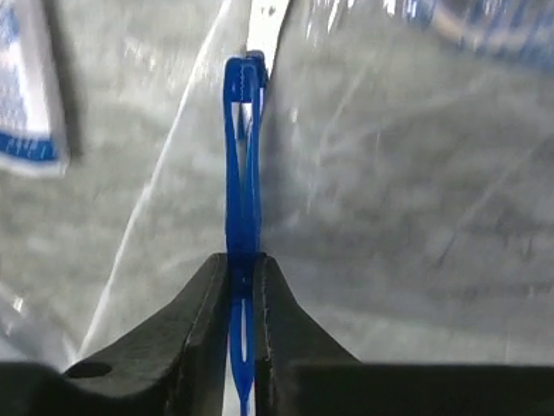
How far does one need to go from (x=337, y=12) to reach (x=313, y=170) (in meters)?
0.04

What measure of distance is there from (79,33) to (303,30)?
0.176 ft

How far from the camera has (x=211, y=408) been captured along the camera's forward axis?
0.397ft

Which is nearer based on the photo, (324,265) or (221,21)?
(221,21)

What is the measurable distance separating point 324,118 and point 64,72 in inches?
2.58

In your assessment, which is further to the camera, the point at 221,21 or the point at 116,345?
the point at 221,21

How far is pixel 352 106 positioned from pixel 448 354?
3.08 inches

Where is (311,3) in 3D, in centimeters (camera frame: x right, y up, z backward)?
(0.7, 4.4, -11.8)

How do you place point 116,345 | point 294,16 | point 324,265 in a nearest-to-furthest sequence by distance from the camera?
point 116,345, point 294,16, point 324,265

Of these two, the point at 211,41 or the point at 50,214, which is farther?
the point at 50,214

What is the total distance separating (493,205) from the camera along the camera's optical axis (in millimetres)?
135

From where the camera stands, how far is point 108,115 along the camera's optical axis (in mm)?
140

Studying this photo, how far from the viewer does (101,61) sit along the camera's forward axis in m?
0.13

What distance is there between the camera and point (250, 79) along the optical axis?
0.404 ft

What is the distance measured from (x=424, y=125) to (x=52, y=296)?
0.408 ft

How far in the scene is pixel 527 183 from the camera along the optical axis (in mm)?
130

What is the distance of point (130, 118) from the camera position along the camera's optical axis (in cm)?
13.9

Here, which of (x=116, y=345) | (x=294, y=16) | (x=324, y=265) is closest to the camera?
(x=116, y=345)

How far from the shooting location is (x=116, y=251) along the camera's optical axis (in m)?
0.16

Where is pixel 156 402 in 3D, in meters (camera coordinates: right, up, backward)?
(-0.014, -0.022, -0.063)

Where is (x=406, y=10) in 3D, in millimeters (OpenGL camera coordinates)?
(27, 41, -116)

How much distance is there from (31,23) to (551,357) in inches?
6.22

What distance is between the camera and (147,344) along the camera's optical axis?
0.282ft
